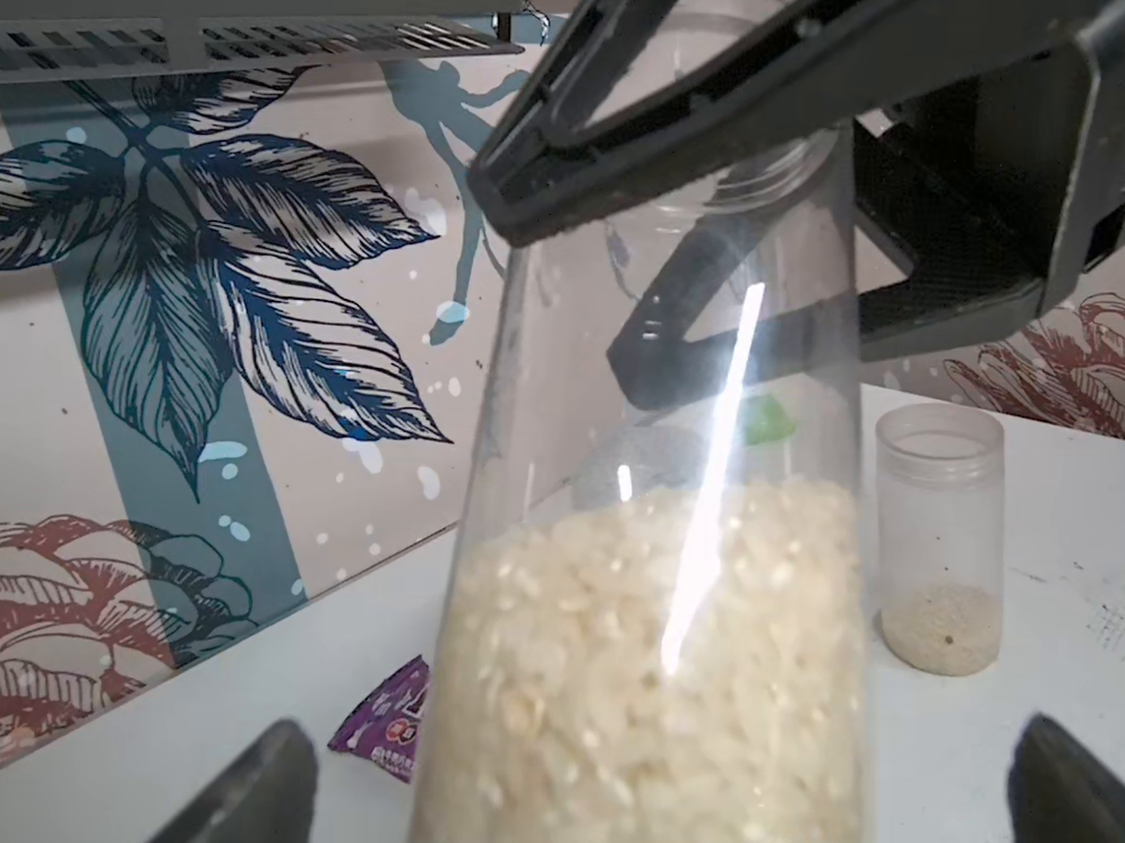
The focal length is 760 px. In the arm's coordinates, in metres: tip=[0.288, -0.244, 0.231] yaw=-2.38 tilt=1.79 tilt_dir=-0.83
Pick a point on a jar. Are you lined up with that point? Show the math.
Jar: pixel (649, 743)
Spot straight below the gripper: (655, 747)
Offset right in the picture: about 0.002 m
Offset up in the picture: about -0.018 m
Picture right, in the arm's axes = (cos(yaw), sin(yaw)) = (cos(-2.38), sin(-2.38)) = (-0.724, -0.690)
Picture up, in the arm's axes = (-sin(yaw), cos(yaw)) = (0.690, -0.724)
Move = offset right * picture right + offset up * picture up = 0.002 * (-0.724, -0.690) + (-0.018) * (0.690, -0.724) = (-0.014, 0.012) m
Goal = tip + move = (0.288, -0.244) + (-0.014, 0.012) = (0.274, -0.232) m
Length of the move = sqrt((-0.014)^2 + 0.012^2) = 0.018 m
Lined up (within 0.02 m)? 0.018 < 0.02, so yes
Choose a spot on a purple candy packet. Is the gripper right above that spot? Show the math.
Purple candy packet: pixel (377, 734)
Spot straight below the gripper: (655, 747)
Offset right in the picture: about -0.166 m
Offset up in the picture: about 0.252 m
Picture right, in the arm's axes = (cos(yaw), sin(yaw)) = (cos(-2.38), sin(-2.38)) = (-0.724, -0.690)
Picture up, in the arm's axes = (-sin(yaw), cos(yaw)) = (0.690, -0.724)
Move = offset right * picture right + offset up * picture up = -0.166 * (-0.724, -0.690) + 0.252 * (0.690, -0.724) = (0.294, -0.068) m
Goal = tip + move = (0.288, -0.244) + (0.294, -0.068) = (0.582, -0.312) m
Length of the move = sqrt(0.294^2 + (-0.068)^2) = 0.302 m
Lined up (within 0.02 m)? 0.302 >= 0.02, so no
